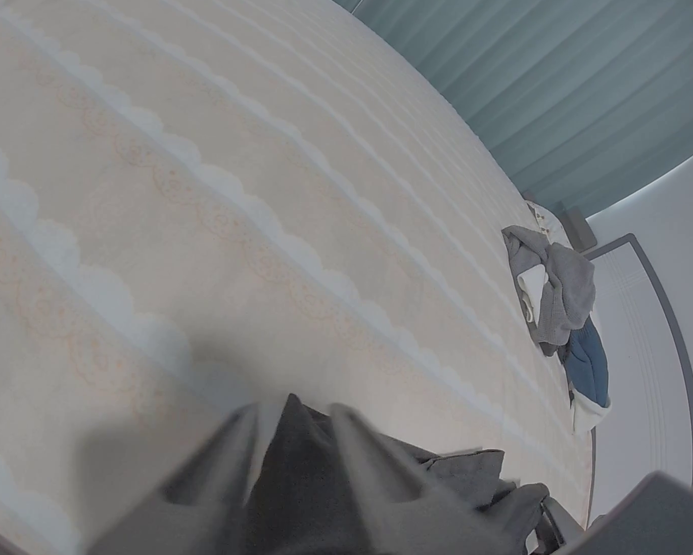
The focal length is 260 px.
Estimate the real-world distance between pixel [142, 402] and pixel [290, 40]. I need it in millimeters. My estimate is 388 millimetres.
I'm trying to figure out if pixel [290, 40] or pixel [275, 339] is closer to the camera. Which? Pixel [275, 339] is nearer the lens.
What distance is pixel [142, 402] from the camera at? I need it in millimeters. Approximately 66 millimetres.
